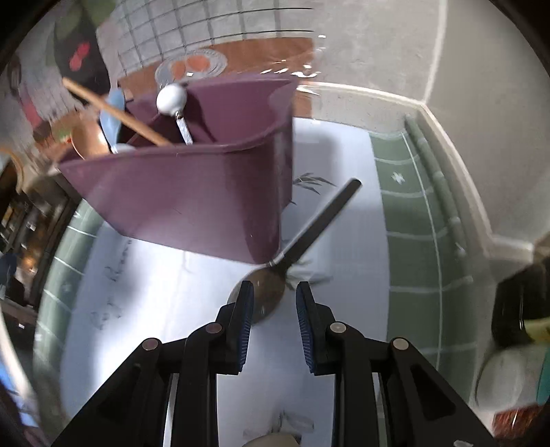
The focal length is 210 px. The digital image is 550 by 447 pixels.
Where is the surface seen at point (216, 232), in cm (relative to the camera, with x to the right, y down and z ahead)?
(-3.3, -0.1, 11.8)

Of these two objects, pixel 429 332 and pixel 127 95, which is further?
pixel 127 95

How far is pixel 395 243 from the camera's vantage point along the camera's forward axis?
15.3 cm

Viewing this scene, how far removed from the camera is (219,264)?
0.517 ft

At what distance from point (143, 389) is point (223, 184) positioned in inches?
3.06

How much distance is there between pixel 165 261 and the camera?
0.16m

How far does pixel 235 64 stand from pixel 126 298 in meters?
0.28

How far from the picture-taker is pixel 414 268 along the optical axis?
0.460 ft

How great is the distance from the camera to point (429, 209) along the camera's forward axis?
15.9 cm

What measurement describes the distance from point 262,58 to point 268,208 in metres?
0.21

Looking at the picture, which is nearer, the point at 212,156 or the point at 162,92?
the point at 212,156

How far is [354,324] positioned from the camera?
5.02 inches

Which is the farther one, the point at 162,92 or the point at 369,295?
the point at 369,295

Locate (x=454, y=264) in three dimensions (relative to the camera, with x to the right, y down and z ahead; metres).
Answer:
(0.137, 0.023, 0.116)

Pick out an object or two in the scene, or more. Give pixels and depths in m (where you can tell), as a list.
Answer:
- worktop cloth [138,275]: 0.158 m
- wooden stick [113,112]

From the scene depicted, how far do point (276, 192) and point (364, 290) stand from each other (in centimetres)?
9.6

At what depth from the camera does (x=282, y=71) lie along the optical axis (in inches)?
7.65

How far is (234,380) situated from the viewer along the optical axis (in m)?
0.12
